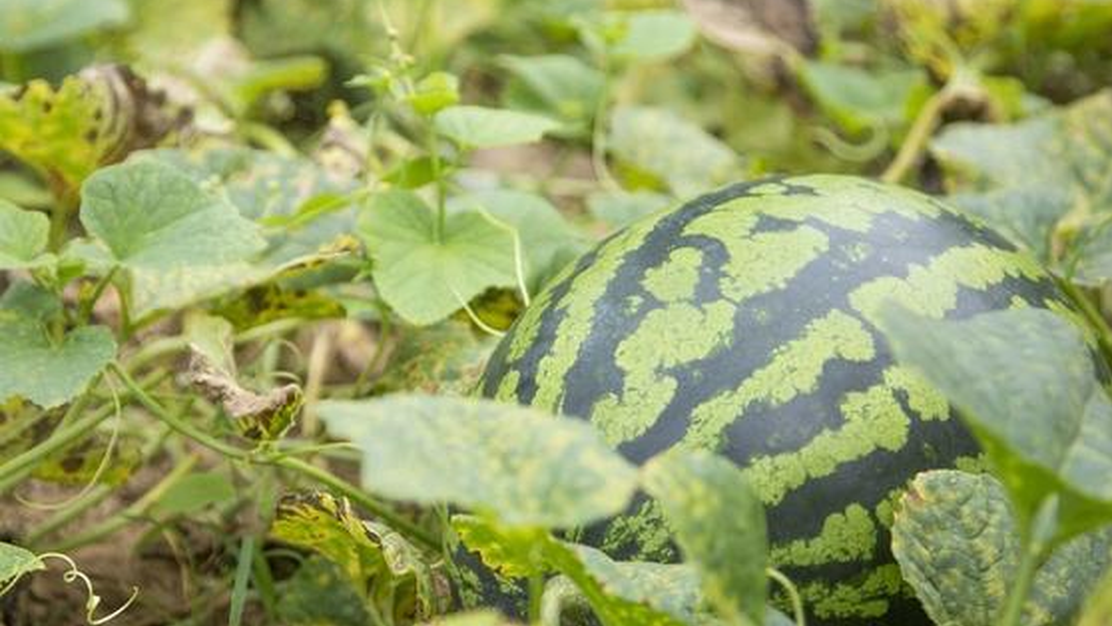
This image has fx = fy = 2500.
Operator: Guess how far the vine stem near (x=272, y=459) is from the lens. I need it in cm. Digits only.
Robot: 108
Operator: How far from the watermelon near (x=774, y=379) is the vine stem near (x=272, y=459)? I need it in cm. Digits only.
Robot: 23
Operator: Let me check the distance from the spot at (x=196, y=206) to the large green leaf near (x=485, y=459). I need it in cm. Digits only.
Robot: 32
Operator: How far back from the lens is the watermelon? I need it in cm. Digits only.
Robot: 100
Operator: What's the distance from my viewpoint to the large green leaf near (x=485, y=459)? I need it in cm. Digits only.
Robot: 81
Operator: Estimate depth: the spot at (x=782, y=551). I need it in cm. Digits only.
Robot: 99
Operator: Find the distance between the spot at (x=208, y=617) and the camera. I need it in cm. Digits only.
Robot: 126
Operator: Estimate depth: the spot at (x=451, y=411). I need it in cm. Digits only.
Robot: 82
